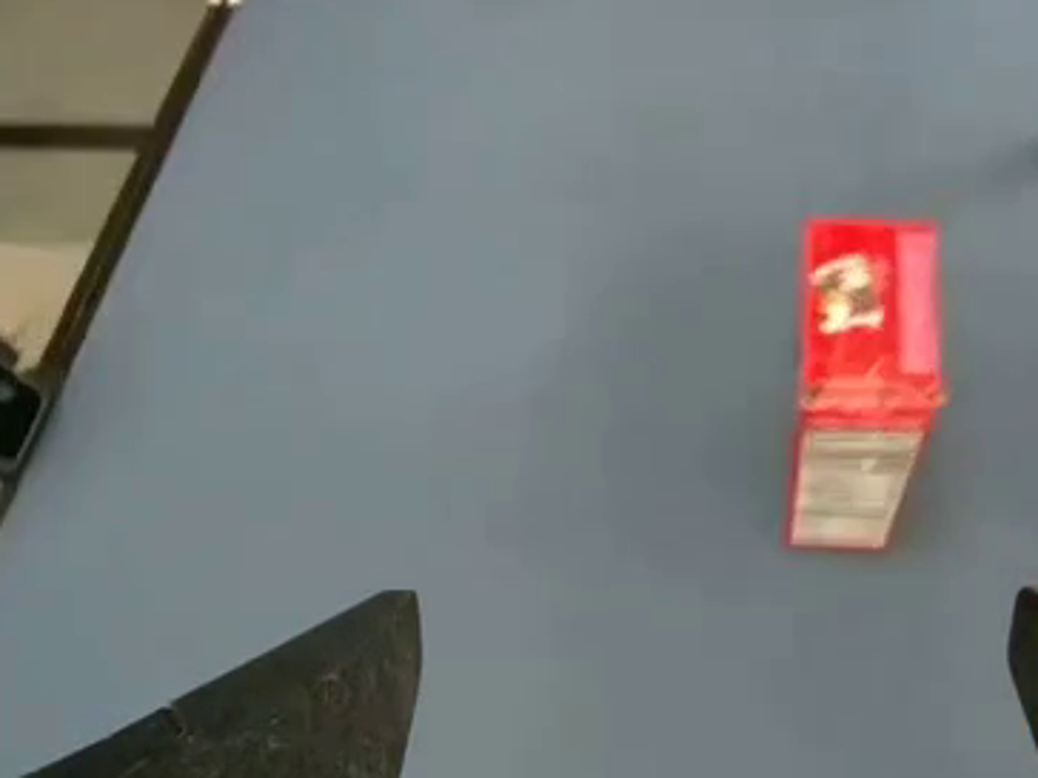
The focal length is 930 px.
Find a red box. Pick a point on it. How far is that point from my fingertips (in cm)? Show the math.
Where the fingertips would meet: at (735, 637), depth ≈ 10.9 cm
Red box: at (874, 389), depth ≈ 27.2 cm
Ahead = object depth - fingertip depth = 27.2 - 10.9 = 16.3 cm
Right of the fingertips ≈ 5.7 cm
Down from the fingertips ≈ -4.5 cm
Distance = √(ahead² + right² + down²) = √(16.3² + 5.7² + (-4.5)²) = 17.8 cm
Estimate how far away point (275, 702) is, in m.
0.075
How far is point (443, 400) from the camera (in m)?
0.428
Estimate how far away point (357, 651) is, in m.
0.087
